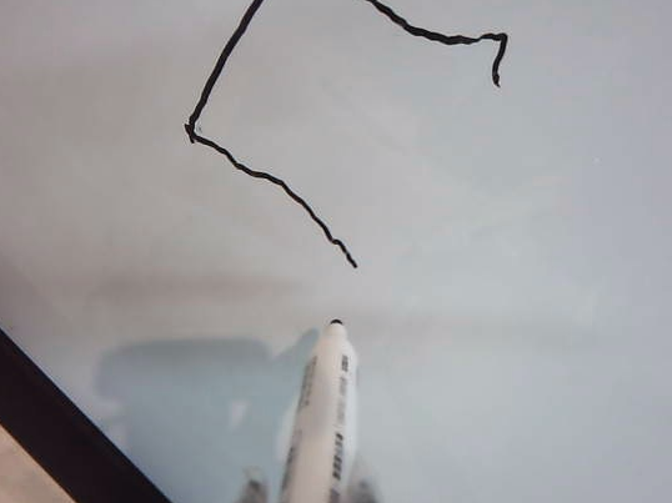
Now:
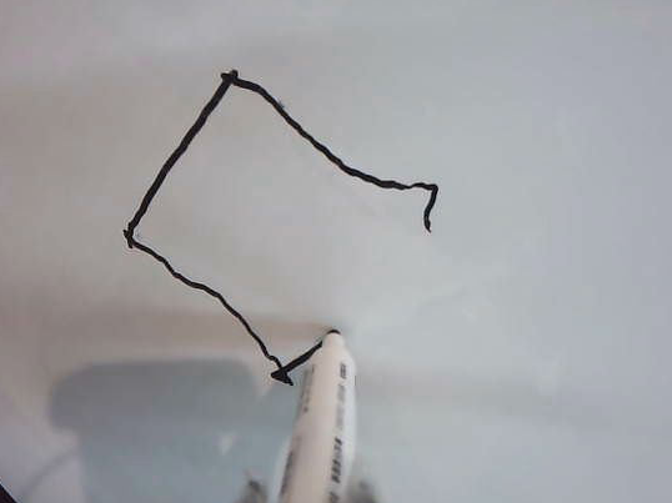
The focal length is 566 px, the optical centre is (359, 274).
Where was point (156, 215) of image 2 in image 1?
[217, 105]
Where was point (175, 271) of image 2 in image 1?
[237, 162]
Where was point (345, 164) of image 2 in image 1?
[409, 23]
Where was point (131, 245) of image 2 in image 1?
[193, 139]
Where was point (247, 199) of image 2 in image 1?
[309, 75]
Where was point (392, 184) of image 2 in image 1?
[459, 39]
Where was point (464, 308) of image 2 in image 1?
[535, 167]
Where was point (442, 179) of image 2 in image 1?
[514, 27]
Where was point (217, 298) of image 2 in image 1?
[280, 186]
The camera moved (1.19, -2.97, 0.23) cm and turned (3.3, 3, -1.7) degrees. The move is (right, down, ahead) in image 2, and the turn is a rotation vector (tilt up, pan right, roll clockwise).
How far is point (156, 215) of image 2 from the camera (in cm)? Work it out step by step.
Same point in image 1: (217, 105)
Lens distortion: small
Corrected for the turn = (217, 105) rotated by (-3.3, -3, 1.7) degrees = (192, 133)
Parallax in y = 133 - 215 = -82 px
Pixels from centre = 133 - 274 = -141 px
Depth = (focal length × move down - pixels from centre × move ahead) / parallax = (566 × (-2.97) - (-141) × 0.23) / (-82) = (-1681.02 - (-32.43)) / (-82) = -1648.59 / (-82) = 20.1 cm
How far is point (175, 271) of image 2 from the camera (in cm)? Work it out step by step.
Same point in image 1: (237, 162)
Lens distortion: small
Corrected for the turn = (237, 162) rotated by (-3.3, -3, 1.7) degrees = (210, 190)
Parallax in y = 190 - 271 = -81 px
Pixels from centre = 190 - 274 = -84 px
Depth = (focal length × move down - pixels from centre × move ahead) / parallax = (566 × (-2.97) - (-84) × 0.23) / (-81) = (-1681.02 - (-19.32)) / (-81) = -1661.7 / (-81) = 20.5 cm
